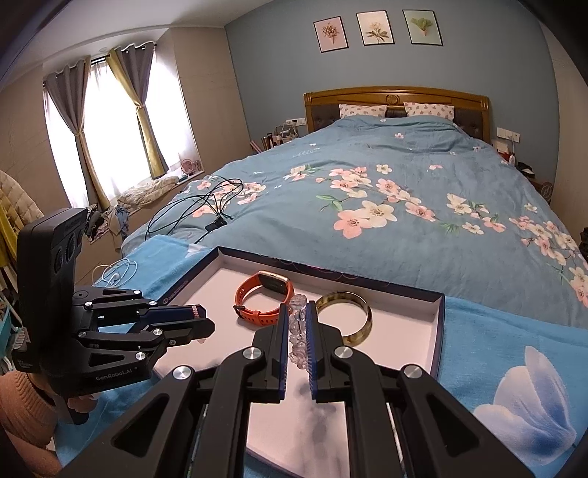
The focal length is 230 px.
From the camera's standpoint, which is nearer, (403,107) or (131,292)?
(131,292)

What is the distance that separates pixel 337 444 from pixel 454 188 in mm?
832

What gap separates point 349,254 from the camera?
41.5cm

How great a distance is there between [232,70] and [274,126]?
1.030m

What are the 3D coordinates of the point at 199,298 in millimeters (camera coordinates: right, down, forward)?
(-130, 59, 281)

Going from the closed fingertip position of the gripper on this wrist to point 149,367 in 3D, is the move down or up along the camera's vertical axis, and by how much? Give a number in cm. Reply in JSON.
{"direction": "down", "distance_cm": 3.3}

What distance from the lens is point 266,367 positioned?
74mm

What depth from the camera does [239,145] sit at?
2588mm

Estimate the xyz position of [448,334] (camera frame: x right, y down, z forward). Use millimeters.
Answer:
(147, 77, 170)

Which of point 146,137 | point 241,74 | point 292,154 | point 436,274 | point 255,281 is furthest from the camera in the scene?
point 241,74

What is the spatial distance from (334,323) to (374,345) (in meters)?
0.047

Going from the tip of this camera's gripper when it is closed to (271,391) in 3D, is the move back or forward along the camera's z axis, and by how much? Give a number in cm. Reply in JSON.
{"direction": "back", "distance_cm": 6.5}

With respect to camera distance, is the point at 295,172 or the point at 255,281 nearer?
the point at 255,281

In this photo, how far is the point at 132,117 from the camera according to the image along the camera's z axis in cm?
162.7

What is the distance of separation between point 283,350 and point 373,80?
7.585ft

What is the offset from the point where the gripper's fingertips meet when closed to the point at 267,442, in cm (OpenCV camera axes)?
(-2.3, 11.2, 0.3)

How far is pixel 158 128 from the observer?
6.195 feet

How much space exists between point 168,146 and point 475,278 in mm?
2847

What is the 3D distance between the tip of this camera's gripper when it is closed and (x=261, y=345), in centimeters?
4.6

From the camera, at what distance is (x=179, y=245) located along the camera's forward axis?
415 millimetres

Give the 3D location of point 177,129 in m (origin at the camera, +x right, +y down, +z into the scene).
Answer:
(-1.369, -1.457, 2.066)

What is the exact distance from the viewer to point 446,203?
0.564 m

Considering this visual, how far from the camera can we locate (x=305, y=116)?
2.131 metres

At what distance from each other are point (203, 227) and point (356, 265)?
526mm

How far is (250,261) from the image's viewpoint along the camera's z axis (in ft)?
0.980

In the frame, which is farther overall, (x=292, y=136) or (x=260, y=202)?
(x=292, y=136)

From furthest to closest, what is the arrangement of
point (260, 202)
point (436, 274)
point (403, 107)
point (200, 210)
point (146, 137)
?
1. point (146, 137)
2. point (403, 107)
3. point (200, 210)
4. point (260, 202)
5. point (436, 274)
